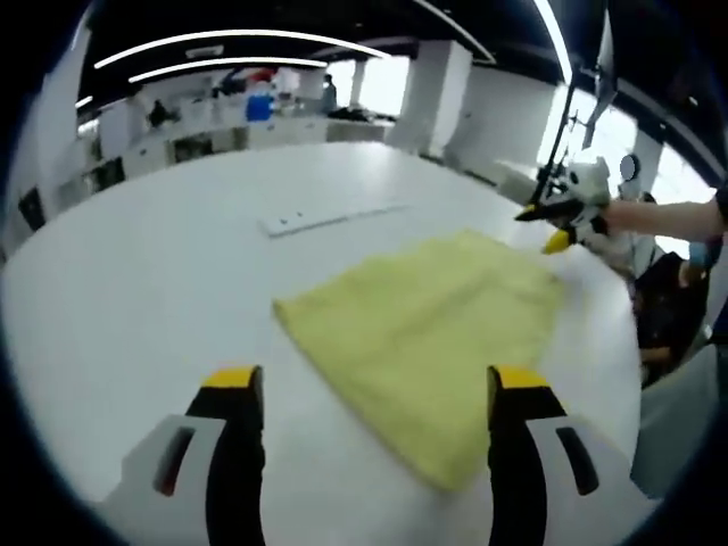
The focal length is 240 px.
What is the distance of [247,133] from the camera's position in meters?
1.643

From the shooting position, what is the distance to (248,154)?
65.9 centimetres

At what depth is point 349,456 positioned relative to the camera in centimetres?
12.2

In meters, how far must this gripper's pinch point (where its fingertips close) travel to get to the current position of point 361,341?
0.070

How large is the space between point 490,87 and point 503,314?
5.034 m

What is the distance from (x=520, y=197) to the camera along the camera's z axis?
5.772ft

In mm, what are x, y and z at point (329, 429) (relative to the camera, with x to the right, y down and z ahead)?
(-30, 111, 136)

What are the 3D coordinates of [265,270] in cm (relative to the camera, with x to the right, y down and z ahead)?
(-12.0, 0.4, 25.0)

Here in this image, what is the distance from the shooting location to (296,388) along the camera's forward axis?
156 millimetres

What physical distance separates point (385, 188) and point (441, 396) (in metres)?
0.455

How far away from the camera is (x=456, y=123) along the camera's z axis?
376.9 centimetres

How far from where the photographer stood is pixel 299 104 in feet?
10.907

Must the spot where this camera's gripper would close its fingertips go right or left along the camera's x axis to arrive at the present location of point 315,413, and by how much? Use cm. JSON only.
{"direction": "left", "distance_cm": 3.8}

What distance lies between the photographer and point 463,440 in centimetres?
13.6

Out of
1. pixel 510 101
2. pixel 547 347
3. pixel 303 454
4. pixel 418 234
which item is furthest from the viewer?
pixel 510 101

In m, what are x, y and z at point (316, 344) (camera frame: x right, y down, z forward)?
(-0.046, 0.063, 0.187)

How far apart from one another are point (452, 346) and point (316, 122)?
2.399 meters

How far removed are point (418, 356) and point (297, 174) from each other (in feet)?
1.612

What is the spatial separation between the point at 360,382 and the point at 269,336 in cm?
8.7

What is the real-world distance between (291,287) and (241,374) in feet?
0.514

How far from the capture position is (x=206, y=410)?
0.198ft

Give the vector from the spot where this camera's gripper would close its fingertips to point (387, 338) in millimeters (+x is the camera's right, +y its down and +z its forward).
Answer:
(14, 10, 75)

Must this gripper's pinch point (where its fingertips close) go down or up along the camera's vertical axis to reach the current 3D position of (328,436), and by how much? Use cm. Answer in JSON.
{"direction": "down", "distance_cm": 6.4}

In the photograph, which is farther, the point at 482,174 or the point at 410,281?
the point at 482,174

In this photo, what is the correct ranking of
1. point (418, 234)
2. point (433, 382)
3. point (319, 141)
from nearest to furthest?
1. point (433, 382)
2. point (418, 234)
3. point (319, 141)

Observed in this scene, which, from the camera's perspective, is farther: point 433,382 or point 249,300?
point 249,300

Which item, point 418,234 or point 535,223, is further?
point 535,223
